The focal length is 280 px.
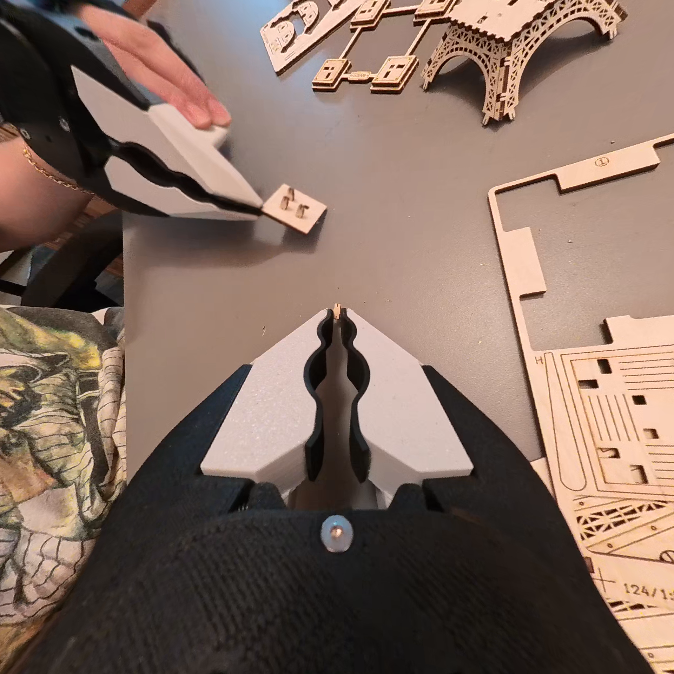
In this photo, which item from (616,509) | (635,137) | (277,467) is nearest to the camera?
(277,467)

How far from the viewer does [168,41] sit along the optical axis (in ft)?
0.583

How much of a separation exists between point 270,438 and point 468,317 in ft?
0.349

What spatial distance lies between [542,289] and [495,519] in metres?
0.102

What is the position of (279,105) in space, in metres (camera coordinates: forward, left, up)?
(0.246, 0.050, 0.201)

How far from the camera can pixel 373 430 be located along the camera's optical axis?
0.073m

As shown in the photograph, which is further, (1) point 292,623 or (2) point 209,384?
(2) point 209,384

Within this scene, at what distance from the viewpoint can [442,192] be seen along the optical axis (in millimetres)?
157

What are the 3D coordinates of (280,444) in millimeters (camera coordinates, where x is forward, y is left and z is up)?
(69, 14, -26)

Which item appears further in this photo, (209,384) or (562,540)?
(209,384)

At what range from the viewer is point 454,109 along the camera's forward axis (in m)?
0.170

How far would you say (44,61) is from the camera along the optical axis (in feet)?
0.453

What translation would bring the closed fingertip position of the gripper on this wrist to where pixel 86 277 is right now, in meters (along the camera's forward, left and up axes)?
(0.238, 0.345, 0.068)

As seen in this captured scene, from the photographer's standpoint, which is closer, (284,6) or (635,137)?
(635,137)

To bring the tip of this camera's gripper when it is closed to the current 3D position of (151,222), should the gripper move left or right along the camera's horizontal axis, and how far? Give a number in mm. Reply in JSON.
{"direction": "left", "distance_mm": 182}

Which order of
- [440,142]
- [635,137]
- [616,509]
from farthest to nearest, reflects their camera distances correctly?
1. [440,142]
2. [635,137]
3. [616,509]

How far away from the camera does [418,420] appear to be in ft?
0.247

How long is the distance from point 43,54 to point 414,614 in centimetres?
25.4

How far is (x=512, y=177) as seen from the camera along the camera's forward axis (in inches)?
5.65

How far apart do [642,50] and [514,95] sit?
0.057 metres

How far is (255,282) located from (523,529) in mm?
186

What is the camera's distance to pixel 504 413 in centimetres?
11.7

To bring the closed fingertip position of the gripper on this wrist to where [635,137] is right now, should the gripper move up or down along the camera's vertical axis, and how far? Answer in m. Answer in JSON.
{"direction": "up", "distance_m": 0.074}

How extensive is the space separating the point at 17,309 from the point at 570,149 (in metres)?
0.426

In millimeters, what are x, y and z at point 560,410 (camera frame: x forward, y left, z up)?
(105, -83, -27)

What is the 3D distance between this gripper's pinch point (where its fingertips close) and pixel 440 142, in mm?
118

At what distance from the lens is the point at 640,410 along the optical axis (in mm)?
97
